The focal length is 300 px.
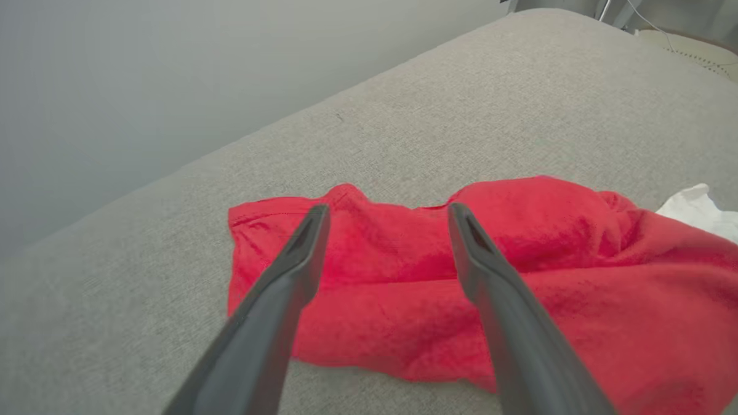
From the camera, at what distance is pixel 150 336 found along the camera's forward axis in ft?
0.669

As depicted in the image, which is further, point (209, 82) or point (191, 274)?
point (209, 82)

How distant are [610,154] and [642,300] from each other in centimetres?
17.8

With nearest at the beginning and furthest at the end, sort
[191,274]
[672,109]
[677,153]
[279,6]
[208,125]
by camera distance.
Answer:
[191,274] < [677,153] < [672,109] < [279,6] < [208,125]

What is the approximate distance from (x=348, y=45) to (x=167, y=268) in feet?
1.499

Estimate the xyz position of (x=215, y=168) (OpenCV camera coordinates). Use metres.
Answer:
(-0.153, -0.039, 0.300)

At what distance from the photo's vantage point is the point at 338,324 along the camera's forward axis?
0.574 feet

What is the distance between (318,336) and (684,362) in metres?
0.187

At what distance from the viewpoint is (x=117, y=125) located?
42.6cm

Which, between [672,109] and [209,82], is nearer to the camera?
[672,109]

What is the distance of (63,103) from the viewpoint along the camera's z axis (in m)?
0.369

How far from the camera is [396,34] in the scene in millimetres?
552

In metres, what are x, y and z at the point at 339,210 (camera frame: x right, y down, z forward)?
(-0.022, 0.002, 0.229)

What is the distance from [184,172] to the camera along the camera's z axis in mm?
304

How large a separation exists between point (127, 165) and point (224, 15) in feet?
0.932

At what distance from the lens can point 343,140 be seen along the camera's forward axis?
302 millimetres

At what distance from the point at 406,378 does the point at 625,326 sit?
0.384ft

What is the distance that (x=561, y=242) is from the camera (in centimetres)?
16.5

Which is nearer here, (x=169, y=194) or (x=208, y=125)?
(x=169, y=194)

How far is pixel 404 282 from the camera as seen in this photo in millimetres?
177

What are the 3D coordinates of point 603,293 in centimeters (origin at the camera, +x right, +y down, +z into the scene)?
(11.9, 4.4, 14.8)

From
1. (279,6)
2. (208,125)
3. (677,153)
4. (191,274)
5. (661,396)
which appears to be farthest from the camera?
(208,125)

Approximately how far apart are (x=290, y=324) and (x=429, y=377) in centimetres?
12.4
